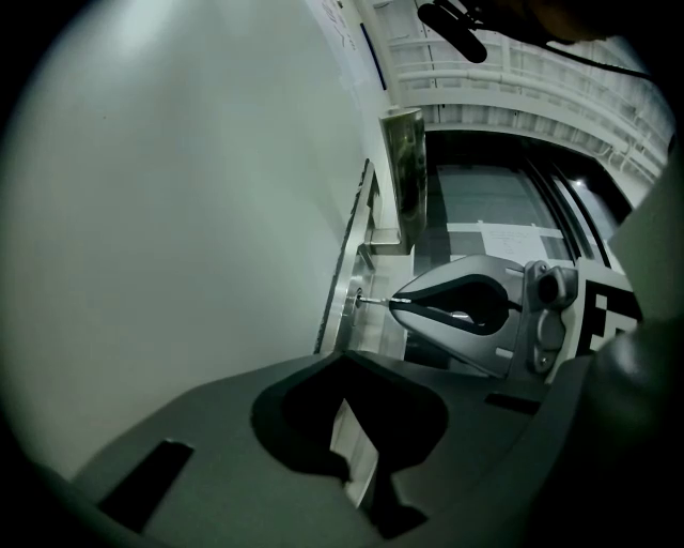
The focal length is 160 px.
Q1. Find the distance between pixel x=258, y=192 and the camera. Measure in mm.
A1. In this image, the depth of pixel x=258, y=192 is roughly 66 mm.

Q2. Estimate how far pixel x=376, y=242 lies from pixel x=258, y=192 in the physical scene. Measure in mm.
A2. Taking depth into account, pixel x=258, y=192 and pixel x=376, y=242 are 125 mm apart.

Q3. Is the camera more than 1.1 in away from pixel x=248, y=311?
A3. yes

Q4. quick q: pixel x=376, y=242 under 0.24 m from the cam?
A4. yes

